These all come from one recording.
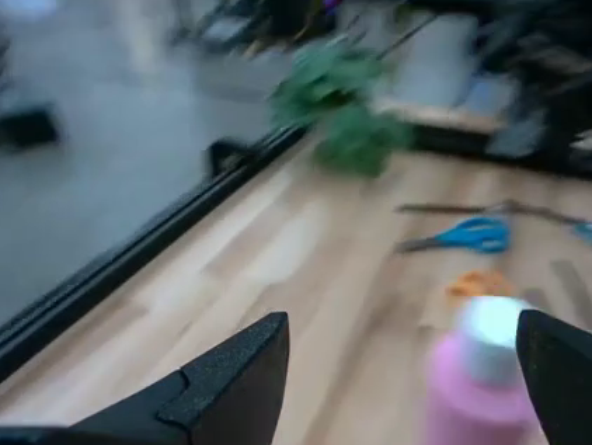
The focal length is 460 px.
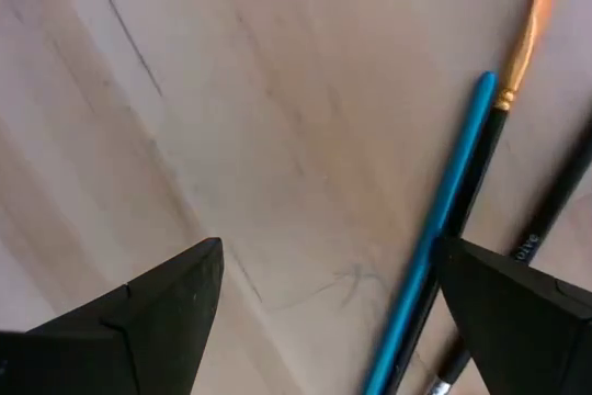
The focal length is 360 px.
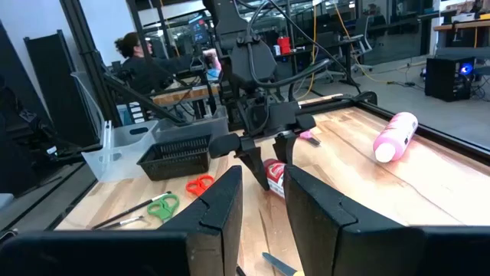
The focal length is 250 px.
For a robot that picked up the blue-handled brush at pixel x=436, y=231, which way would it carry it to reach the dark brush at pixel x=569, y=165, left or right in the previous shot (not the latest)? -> Right
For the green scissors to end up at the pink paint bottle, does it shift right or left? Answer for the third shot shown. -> Right
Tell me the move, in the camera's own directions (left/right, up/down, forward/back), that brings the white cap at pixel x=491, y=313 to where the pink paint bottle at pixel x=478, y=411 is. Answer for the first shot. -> Left by 0.005 m, then down by 0.036 m, then back by 0.002 m
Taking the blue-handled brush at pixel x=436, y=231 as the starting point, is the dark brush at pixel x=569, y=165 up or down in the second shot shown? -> Up
